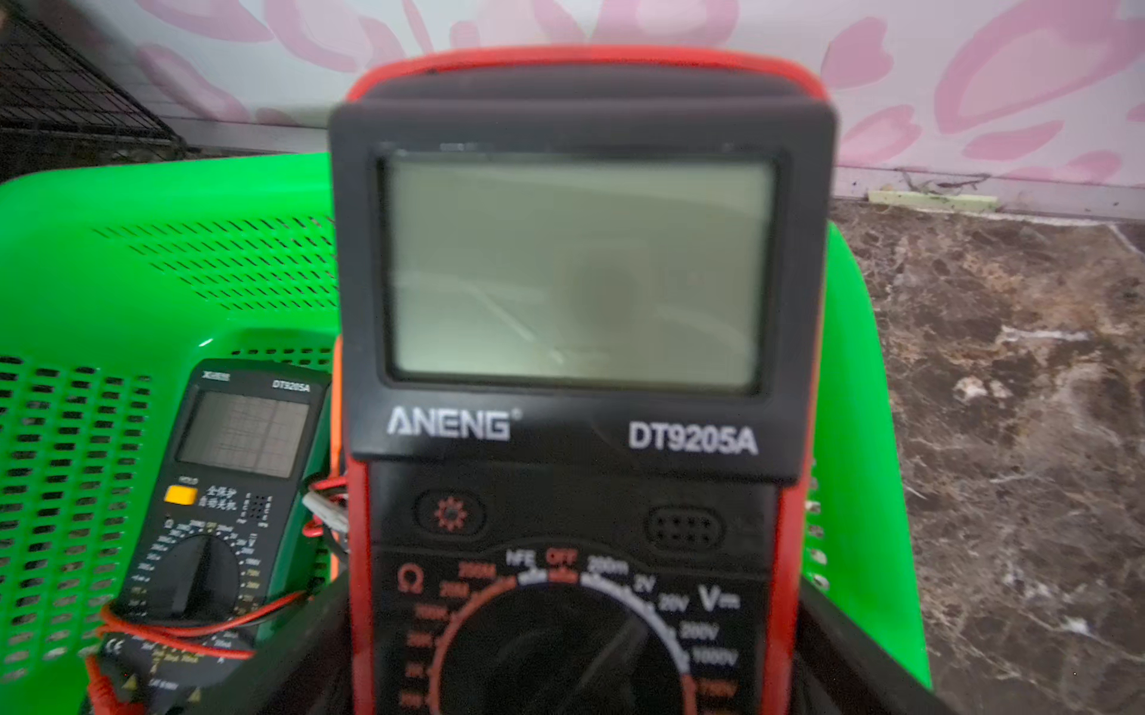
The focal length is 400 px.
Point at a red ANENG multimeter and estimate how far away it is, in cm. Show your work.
Location: (582, 199)
Edges: (336, 380), (816, 380)
Span in the image = 816 - 336 = 480 px
True span ≈ 7.0 cm
Distance = focal length * true span / span in the image = 400 * 7.0 / 480 = 5.8 cm
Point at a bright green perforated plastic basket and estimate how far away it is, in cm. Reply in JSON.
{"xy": [164, 266], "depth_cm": 19.7}
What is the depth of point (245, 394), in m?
0.21
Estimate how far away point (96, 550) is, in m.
0.20
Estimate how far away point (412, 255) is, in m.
0.06
